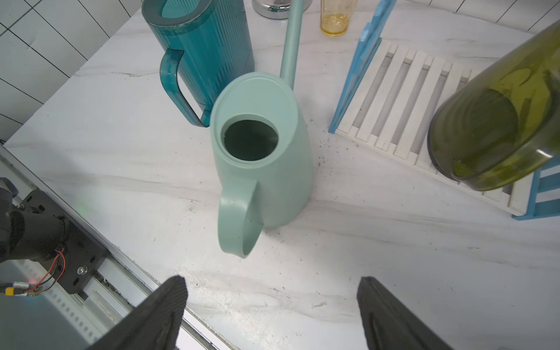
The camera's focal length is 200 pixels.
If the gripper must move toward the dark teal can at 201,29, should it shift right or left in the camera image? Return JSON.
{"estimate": "left"}
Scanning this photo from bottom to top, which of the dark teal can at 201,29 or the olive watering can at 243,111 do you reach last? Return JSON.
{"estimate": "the dark teal can"}
